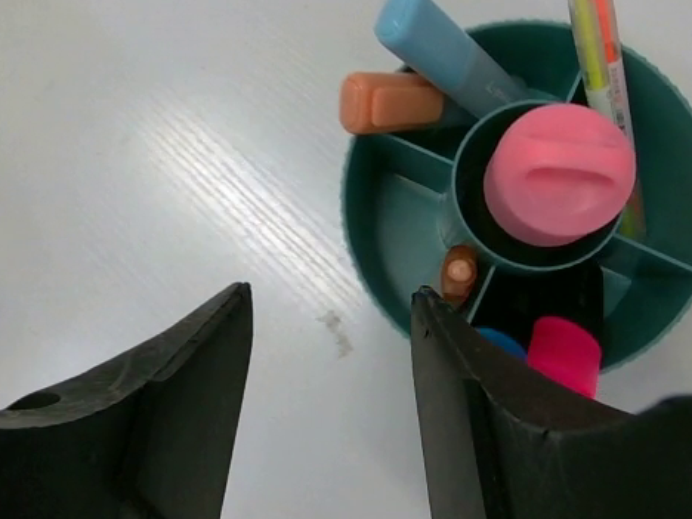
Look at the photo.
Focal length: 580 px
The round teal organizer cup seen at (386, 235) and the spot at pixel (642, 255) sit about 125 mm from each other.
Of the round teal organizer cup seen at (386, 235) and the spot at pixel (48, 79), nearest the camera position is the round teal organizer cup seen at (386, 235).
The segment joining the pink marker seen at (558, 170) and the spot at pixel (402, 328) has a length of 96 mm.
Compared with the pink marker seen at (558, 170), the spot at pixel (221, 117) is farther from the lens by 179 mm.
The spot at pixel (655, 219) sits 270 mm from the camera.
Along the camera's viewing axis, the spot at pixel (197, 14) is 351 mm out.
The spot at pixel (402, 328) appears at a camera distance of 235 mm.
